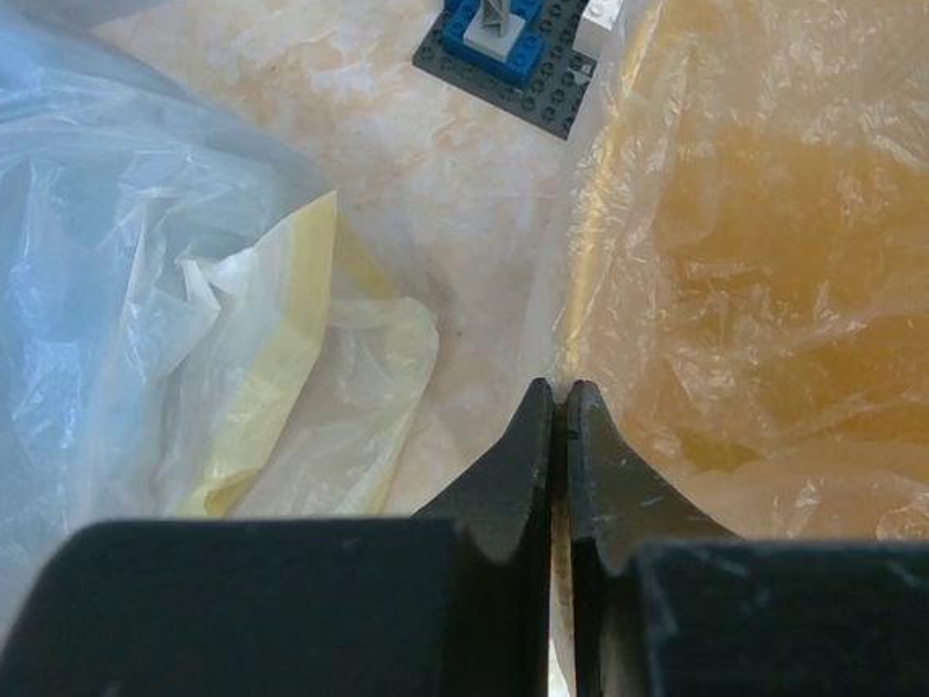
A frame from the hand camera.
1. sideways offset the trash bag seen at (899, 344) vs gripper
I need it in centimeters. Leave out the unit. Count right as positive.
12.0
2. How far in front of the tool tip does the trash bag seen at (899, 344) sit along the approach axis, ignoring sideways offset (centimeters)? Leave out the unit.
7.0
